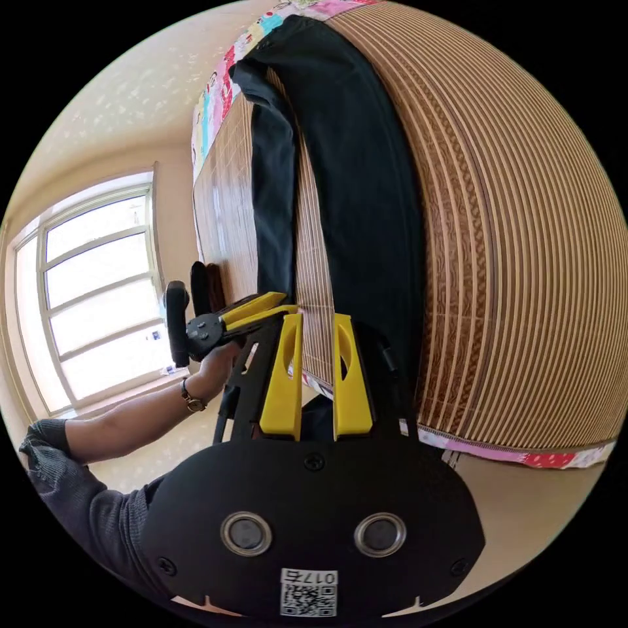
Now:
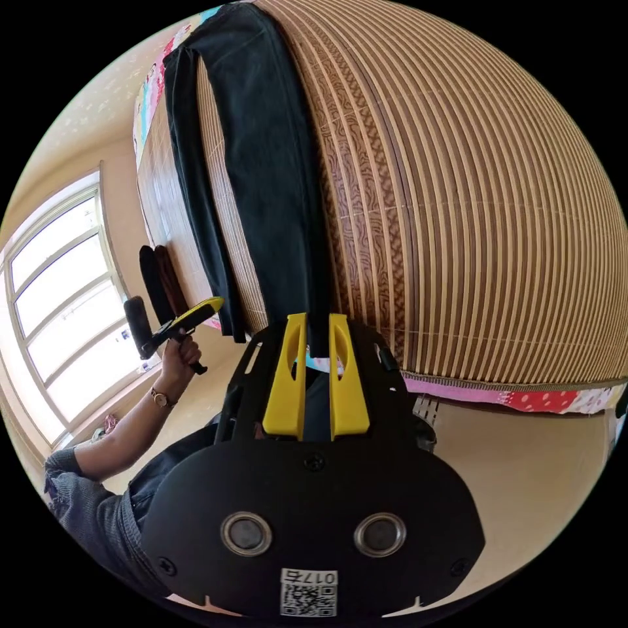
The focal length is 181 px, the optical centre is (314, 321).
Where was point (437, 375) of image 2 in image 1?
[475, 438]
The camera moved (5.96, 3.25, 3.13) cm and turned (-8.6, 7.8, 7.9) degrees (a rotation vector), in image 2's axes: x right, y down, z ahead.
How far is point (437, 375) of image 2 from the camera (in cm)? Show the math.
Match in image 1: (475, 438)
Lens distortion: too large to triangulate
Estimated depth: about 12.3 cm
